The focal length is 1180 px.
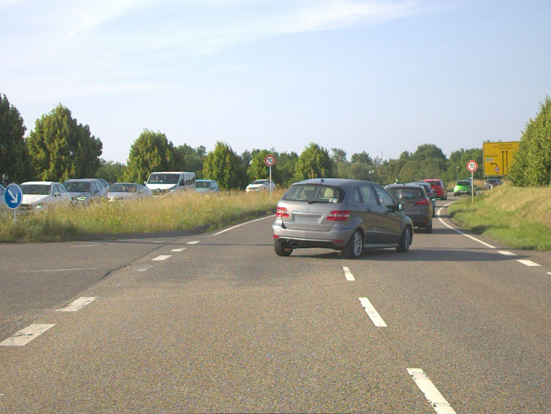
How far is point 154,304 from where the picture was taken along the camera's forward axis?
47.1ft

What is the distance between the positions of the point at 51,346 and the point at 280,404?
134 inches

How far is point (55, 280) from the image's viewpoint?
1790cm

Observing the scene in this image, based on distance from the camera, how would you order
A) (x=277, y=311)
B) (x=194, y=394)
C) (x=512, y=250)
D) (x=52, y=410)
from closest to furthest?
1. (x=52, y=410)
2. (x=194, y=394)
3. (x=277, y=311)
4. (x=512, y=250)

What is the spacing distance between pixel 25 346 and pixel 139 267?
9.52 m

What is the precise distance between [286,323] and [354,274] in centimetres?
675

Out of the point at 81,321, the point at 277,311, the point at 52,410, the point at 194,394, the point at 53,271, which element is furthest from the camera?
the point at 53,271

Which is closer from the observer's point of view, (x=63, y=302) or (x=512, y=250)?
(x=63, y=302)

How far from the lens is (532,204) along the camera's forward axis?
4308cm

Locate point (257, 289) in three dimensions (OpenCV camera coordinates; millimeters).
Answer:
(-255, 1159, 16691)

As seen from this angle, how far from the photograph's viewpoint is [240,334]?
1179 cm

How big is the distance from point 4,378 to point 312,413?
2643mm

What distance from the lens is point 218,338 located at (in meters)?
11.4

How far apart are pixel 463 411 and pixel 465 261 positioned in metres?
15.4

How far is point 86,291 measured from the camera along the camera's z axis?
16185mm

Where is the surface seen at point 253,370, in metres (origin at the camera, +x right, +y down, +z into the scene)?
(-0.18, 1.31, 9.59)

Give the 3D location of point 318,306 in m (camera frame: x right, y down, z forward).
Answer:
(0.52, 1.21, 14.50)

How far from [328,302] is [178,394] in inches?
262

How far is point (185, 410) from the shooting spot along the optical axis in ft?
25.9

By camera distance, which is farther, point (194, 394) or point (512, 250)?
point (512, 250)

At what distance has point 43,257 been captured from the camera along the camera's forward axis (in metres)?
22.8

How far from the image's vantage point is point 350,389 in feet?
28.7

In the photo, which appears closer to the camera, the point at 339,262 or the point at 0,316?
the point at 0,316
